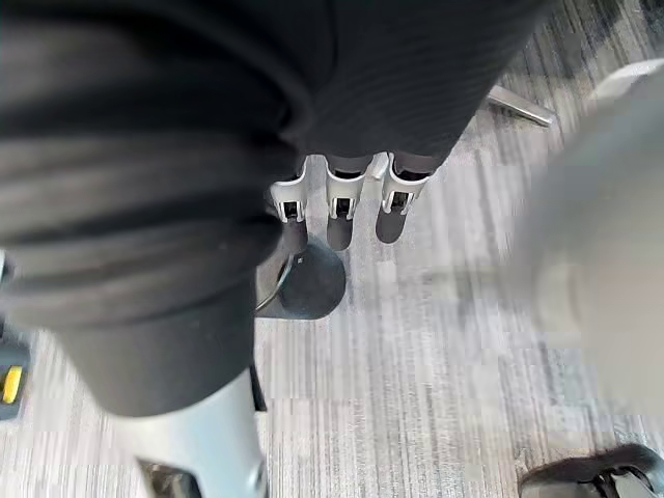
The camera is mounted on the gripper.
which is deeper pixel x=42, y=267 or pixel x=381, y=448
Format: JSON
Answer: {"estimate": "pixel x=381, y=448"}
please estimate depth for pixel x=482, y=430
I need it in mm. Roughly is fine. Format: JSON
Answer: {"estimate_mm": 527}
Next: pixel x=145, y=324 or pixel x=393, y=329, which is closer to the camera? Format: JSON
Answer: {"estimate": "pixel x=145, y=324"}
Depth of pixel x=581, y=60 from the viewer in mm? Roughly is fine. Format: JSON
Answer: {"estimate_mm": 553}
Estimate the camera's range to pixel x=512, y=396. I need it in mm. Roughly is fine. Format: JSON
Answer: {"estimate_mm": 517}
What's the 3D distance pixel x=42, y=267 to pixel x=581, y=60 in mm? Roughly is fine. Format: JSON
Answer: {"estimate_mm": 804}
